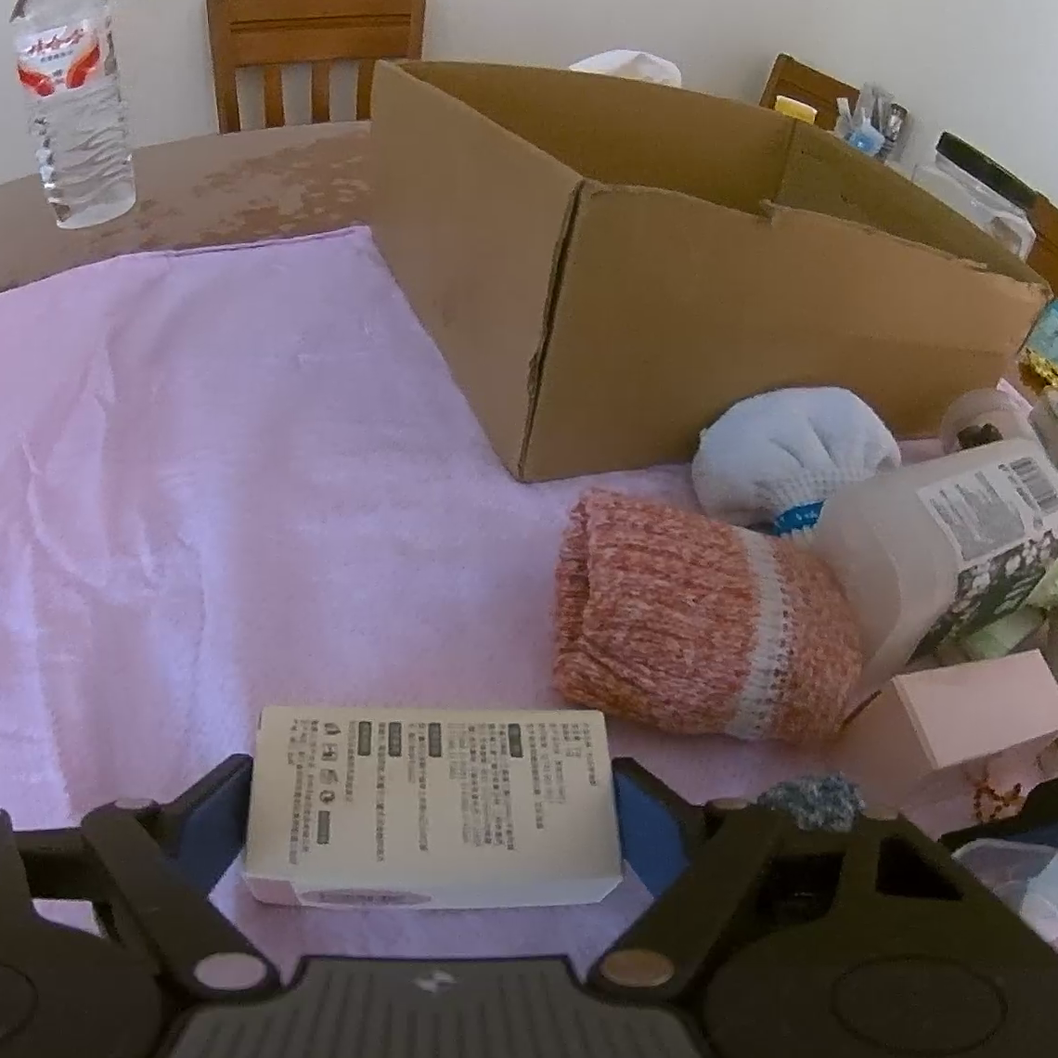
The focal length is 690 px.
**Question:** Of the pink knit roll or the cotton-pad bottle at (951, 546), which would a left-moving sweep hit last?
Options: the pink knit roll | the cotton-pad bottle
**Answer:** the pink knit roll

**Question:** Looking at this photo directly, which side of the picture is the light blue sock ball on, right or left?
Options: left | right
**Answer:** right

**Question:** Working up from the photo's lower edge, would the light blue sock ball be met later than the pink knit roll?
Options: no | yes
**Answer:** yes

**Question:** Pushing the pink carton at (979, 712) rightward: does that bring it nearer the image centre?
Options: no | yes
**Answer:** no

